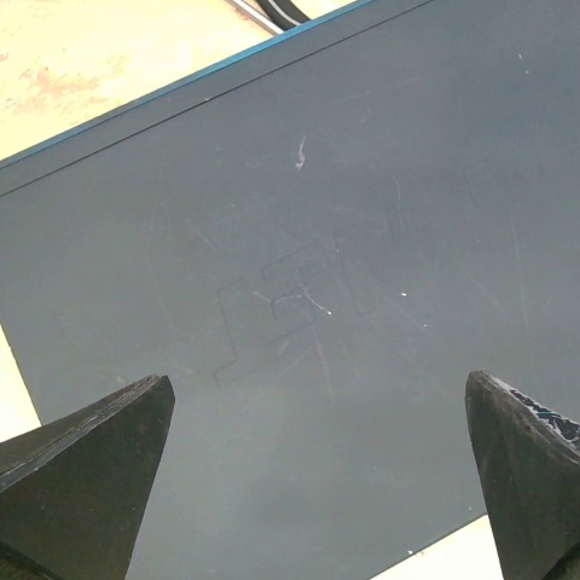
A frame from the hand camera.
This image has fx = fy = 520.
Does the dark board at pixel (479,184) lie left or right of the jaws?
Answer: Looks like right.
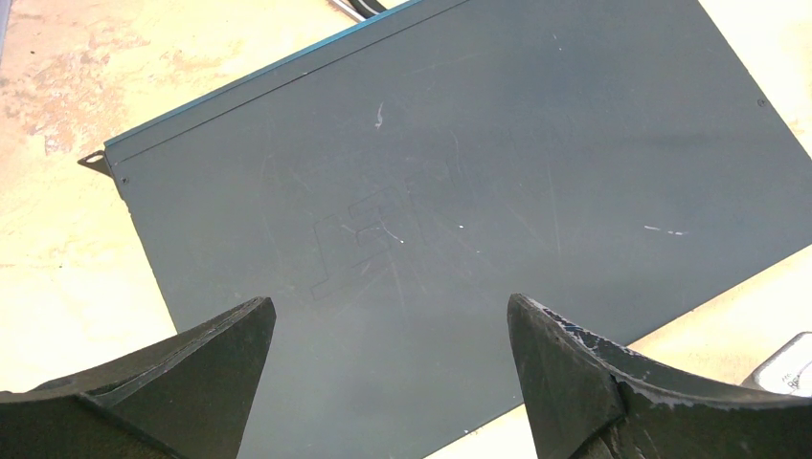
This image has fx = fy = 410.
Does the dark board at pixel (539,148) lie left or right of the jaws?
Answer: Looks like right.
